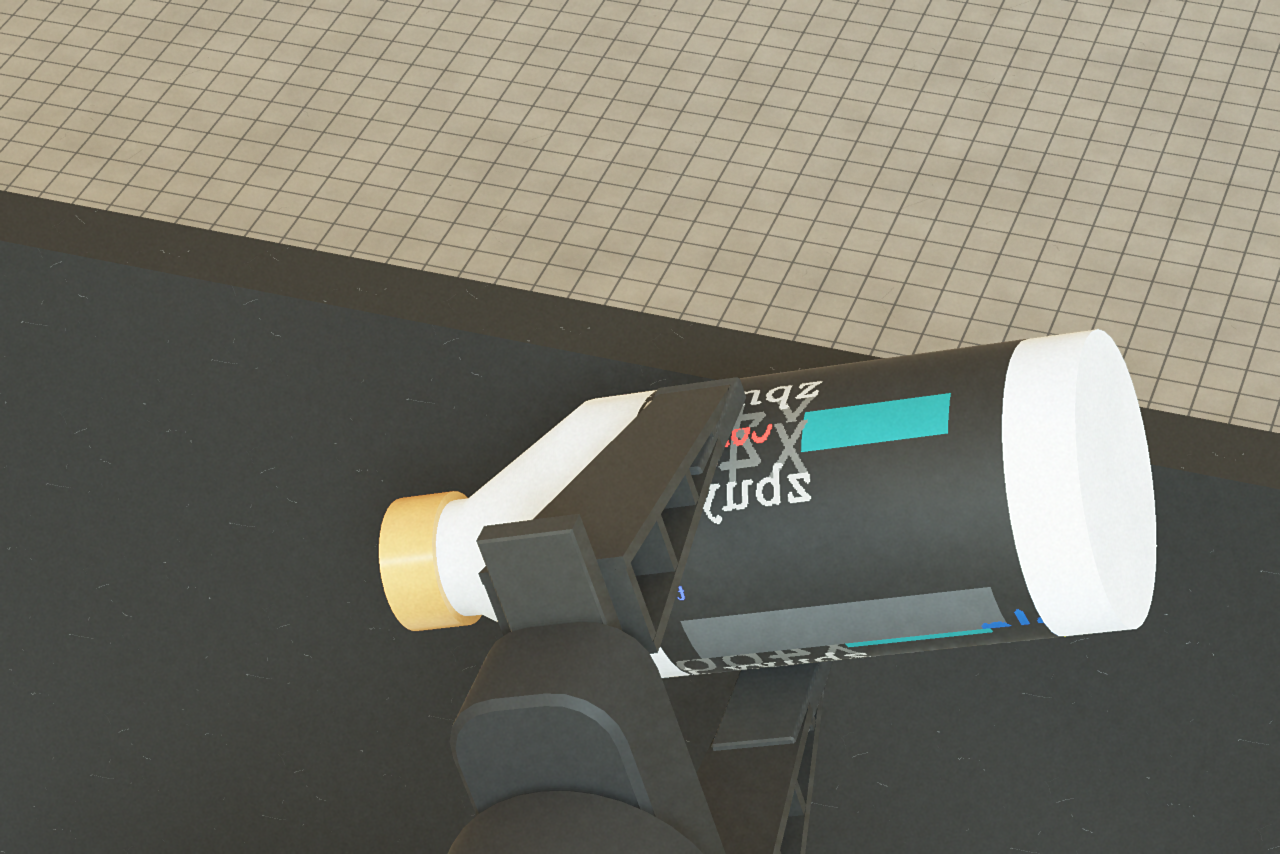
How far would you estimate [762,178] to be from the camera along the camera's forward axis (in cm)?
277.2

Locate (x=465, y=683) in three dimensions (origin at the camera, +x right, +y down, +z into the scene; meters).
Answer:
(-0.045, 0.066, 0.868)

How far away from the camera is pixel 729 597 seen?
701 mm

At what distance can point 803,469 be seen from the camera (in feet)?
2.272

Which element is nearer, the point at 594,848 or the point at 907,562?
the point at 594,848

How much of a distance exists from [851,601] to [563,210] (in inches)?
81.03

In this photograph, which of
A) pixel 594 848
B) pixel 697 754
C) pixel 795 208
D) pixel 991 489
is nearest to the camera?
pixel 594 848

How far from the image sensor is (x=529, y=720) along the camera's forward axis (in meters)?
0.607

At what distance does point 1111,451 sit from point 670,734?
12.7cm

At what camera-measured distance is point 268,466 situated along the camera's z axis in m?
0.845

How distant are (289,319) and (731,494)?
16.0 centimetres

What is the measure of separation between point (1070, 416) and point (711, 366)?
5.20 inches

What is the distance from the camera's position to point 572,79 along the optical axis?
2.896m

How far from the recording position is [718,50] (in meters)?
2.930

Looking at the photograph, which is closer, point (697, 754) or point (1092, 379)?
point (1092, 379)

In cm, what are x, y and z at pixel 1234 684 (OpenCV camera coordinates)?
(13.8, 6.0, 78.4)

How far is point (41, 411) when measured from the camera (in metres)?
0.860
